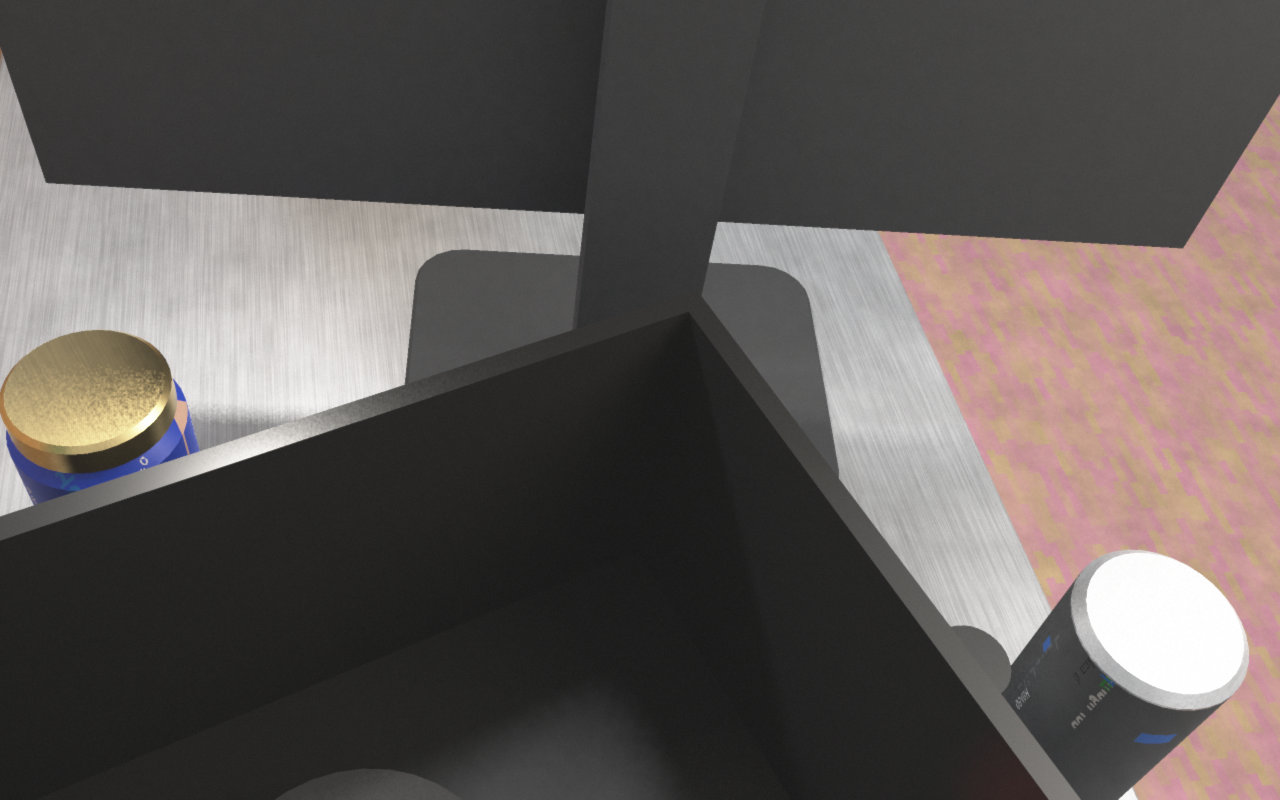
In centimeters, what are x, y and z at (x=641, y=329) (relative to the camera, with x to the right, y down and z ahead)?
(0.1, -2.6, 45.1)

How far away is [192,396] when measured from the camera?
61.7 centimetres

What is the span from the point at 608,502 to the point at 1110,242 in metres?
0.269

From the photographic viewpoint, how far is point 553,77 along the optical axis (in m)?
0.498

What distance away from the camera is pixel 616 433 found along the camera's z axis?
19.54 inches

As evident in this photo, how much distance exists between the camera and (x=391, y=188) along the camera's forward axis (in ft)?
1.772

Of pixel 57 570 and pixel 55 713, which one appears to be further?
pixel 55 713

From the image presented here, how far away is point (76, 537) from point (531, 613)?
0.733 ft

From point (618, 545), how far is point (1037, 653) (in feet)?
0.624

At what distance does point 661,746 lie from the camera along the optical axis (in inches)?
20.71

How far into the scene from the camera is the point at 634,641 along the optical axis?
1.824 feet

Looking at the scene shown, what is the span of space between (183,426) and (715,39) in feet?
0.789

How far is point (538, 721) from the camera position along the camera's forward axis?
0.527m

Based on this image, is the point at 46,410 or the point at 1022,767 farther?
the point at 46,410

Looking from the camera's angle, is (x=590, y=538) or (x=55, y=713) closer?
(x=55, y=713)

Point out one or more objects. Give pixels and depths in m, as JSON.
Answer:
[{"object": "monitor", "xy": [660, 133], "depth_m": 0.489}]

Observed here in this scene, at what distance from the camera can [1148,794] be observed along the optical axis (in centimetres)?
147.4

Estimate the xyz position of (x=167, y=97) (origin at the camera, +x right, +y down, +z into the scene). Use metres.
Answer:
(-0.191, -0.122, 0.498)
